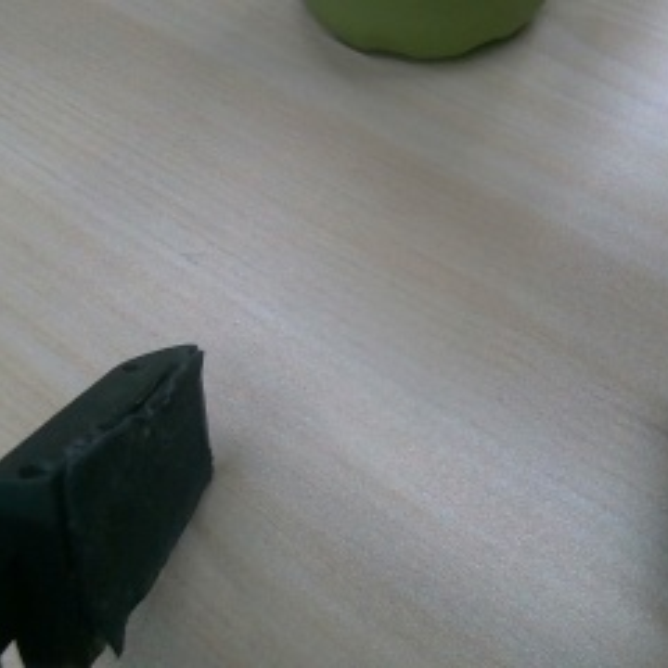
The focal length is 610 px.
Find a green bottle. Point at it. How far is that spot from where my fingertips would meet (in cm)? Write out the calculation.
Where the fingertips would meet: at (453, 369), depth ≈ 11.2 cm
Green bottle: at (416, 29), depth ≈ 13.7 cm
Ahead = object depth - fingertip depth = 13.7 - 11.2 = 2.5 cm
Right of the fingertips ≈ -0.6 cm
Down from the fingertips ≈ -7.6 cm
Distance = √(ahead² + right² + down²) = √(2.5² + (-0.6)² + (-7.6)²) = 8.0 cm
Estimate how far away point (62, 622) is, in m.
0.060
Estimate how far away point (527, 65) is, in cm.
14.9
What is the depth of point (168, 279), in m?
0.120
